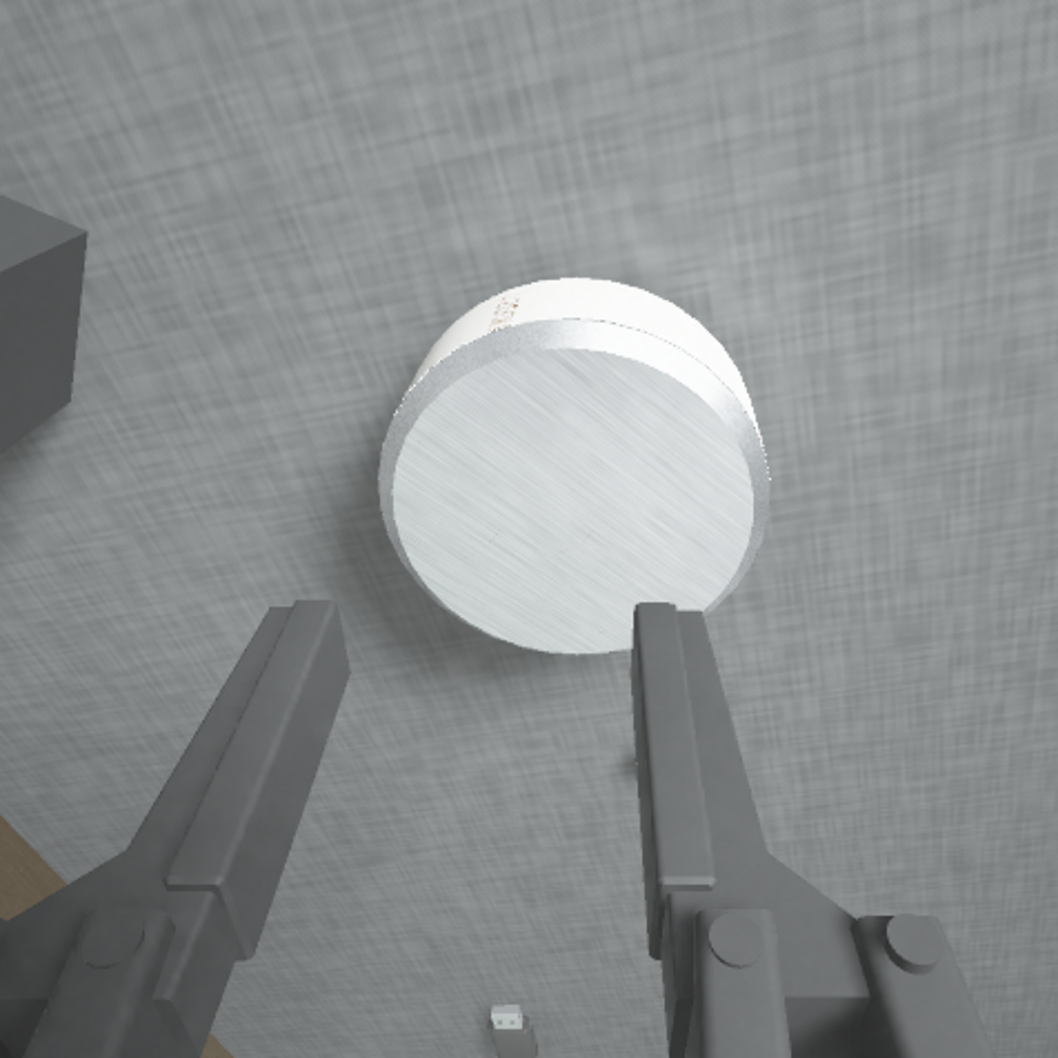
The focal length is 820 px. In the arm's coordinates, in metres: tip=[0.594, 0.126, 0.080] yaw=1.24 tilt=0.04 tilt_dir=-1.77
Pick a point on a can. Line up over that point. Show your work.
Can: at (574, 467)
Where the gripper would land: (533, 430)
Offset right in the picture ≈ 0.008 m
Offset up in the picture ≈ -0.008 m
Picture right, in the arm's axes = (cos(yaw), sin(yaw)) = (cos(1.24), sin(1.24)) = (0.325, 0.946)
Picture up, in the arm's axes = (-sin(yaw), cos(yaw)) = (-0.946, 0.325)
Move = offset right · picture right + offset up · picture up = 0.008 · (0.325, 0.946) + (-0.008) · (-0.946, 0.325) = (0.010, 0.005) m
New position = tip + move = (0.594, 0.126) + (0.010, 0.005) = (0.604, 0.131) m
Length of the move = √(0.010² + 0.005²) = 0.011 m
Lined up before the move (within 0.02 m)? 0.011 < 0.02, so yes
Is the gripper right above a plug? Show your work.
Plug: at (512, 1034)
Where the gripper would land: (533, 430)
Offset right in the picture ≈ -0.020 m
Offset up in the picture ≈ -0.307 m
Picture right, in the arm's axes = (cos(yaw), sin(yaw)) = (cos(1.24), sin(1.24)) = (0.325, 0.946)
Picture up, in the arm's axes = (-sin(yaw), cos(yaw)) = (-0.946, 0.325)
Move = offset right · picture right + offset up · picture up = -0.020 · (0.325, 0.946) + (-0.307) · (-0.946, 0.325) = (0.284, -0.119) m
New position = tip + move = (0.594, 0.126) + (0.284, -0.119) = (0.878, 0.007) m
Length of the move = √(0.284² + (-0.119)²) = 0.308 m
Lined up (within 0.02 m)? 0.308 ≥ 0.02, so no
